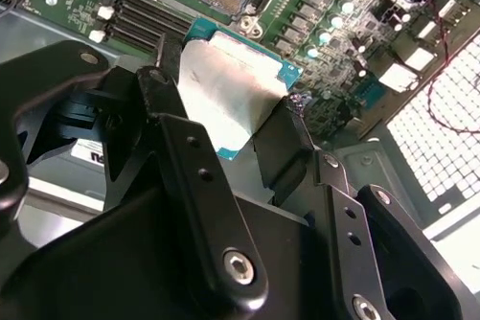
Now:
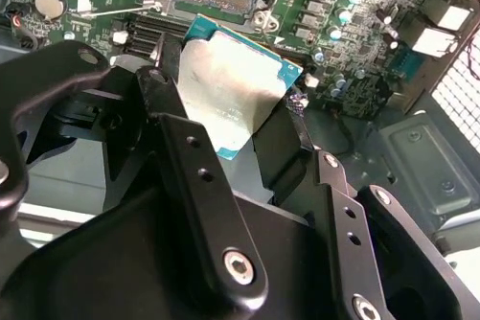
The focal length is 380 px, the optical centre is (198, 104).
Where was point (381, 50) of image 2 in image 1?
[350, 76]
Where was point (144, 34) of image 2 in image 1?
[129, 14]
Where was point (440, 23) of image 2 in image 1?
[407, 61]
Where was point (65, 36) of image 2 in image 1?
[47, 0]
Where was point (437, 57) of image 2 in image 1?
[398, 91]
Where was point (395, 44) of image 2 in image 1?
[363, 73]
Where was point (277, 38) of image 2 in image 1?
hidden
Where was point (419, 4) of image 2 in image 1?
[391, 40]
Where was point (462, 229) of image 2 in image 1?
hidden
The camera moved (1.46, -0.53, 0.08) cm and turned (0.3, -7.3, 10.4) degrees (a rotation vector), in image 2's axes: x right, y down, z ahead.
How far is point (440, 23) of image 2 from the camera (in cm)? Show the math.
Same point in image 1: (407, 61)
Lens distortion: small
Corrected for the turn = (407, 61) rotated by (-0.3, 7.3, -10.4) degrees = (462, 15)
Parallax in x = 462 − 440 = 22 px
Pixels from centre = 462 − 198 = 264 px
Depth = (focal length × move right − pixels from centre × move ahead) / parallax = (380 × 1.46 − 264 × 0.08) / 22 = (554.8 − 21.12) / 22 = 533.68 / 22 = 24.3 cm
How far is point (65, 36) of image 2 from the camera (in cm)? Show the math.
Same point in image 1: (47, 0)
Lens distortion: small
Corrected for the turn = (47, 0) rotated by (-0.3, 7.3, -10.4) degrees = (85, 30)
Parallax in x = 85 − 65 = 20 px
Pixels from centre = 85 − 198 = -113 px
Depth = (focal length × move right − pixels from centre × move ahead) / parallax = (380 × 1.46 − (-113) × 0.08) / 20 = (554.8 − (-9.04)) / 20 = 563.84 / 20 = 28.2 cm
